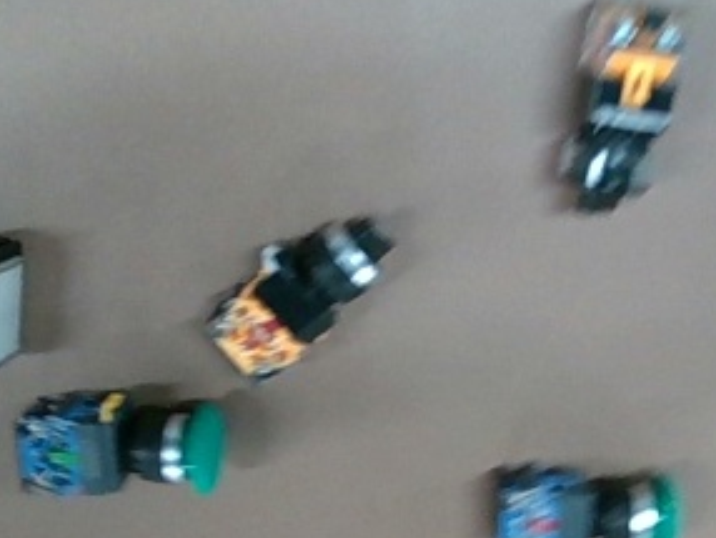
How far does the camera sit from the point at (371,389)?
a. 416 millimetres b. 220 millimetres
a
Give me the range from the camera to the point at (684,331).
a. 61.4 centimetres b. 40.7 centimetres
b
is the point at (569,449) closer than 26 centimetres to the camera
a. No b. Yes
a
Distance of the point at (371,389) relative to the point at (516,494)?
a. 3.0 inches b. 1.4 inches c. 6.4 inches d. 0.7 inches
a
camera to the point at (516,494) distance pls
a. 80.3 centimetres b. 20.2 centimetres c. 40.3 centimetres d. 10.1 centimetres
c
